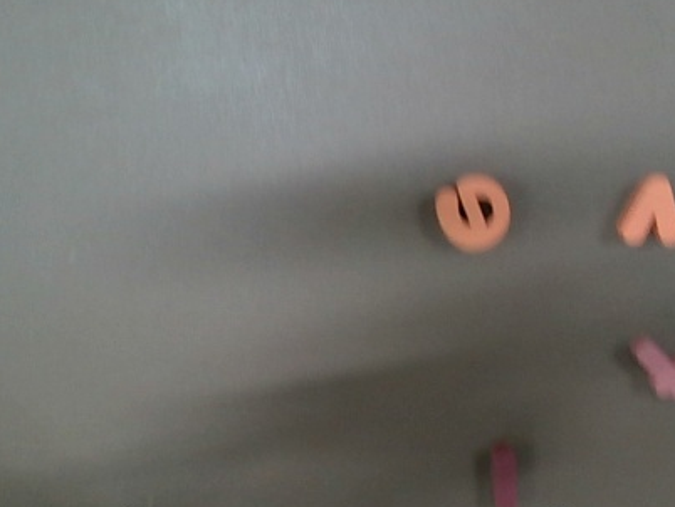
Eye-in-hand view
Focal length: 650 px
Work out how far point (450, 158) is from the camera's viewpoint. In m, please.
The depth is 0.235 m.

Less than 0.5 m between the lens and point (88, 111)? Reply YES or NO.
YES

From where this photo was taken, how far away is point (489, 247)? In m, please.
Close to 0.241 m.

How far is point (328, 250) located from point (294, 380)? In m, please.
Estimated: 0.053 m.

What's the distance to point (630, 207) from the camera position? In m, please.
About 0.232 m from the camera.

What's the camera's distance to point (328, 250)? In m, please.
0.242 m.

